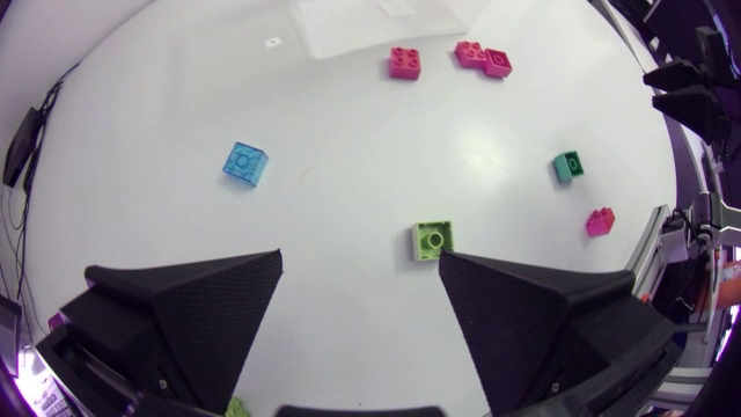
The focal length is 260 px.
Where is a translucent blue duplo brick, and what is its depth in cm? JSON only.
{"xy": [248, 158], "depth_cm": 22.3}
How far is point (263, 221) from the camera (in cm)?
22.7
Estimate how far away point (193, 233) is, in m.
0.220
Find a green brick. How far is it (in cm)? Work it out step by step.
Location: (433, 232)
Endpoints: (431, 223), (434, 259)
Size in the image = sqrt((434 - 431)**2 + (259 - 223)**2) = 36 px
Actual size ~ 3.1 cm
Distance from the camera = focal length * actual size / size in the image = 260 * 3.1 / 36 = 22.4 cm
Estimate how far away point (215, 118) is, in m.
0.253
